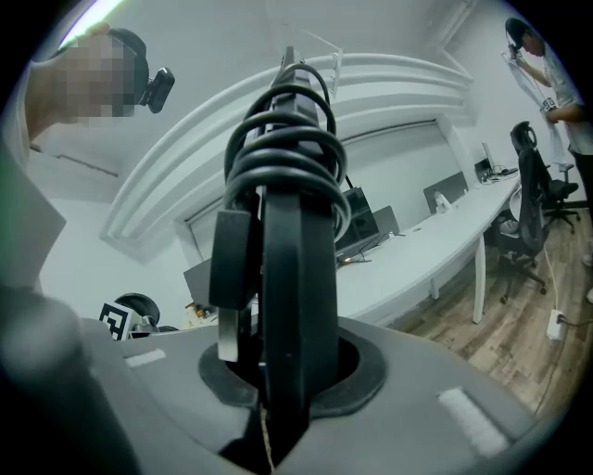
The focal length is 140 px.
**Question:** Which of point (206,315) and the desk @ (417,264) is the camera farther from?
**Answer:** point (206,315)

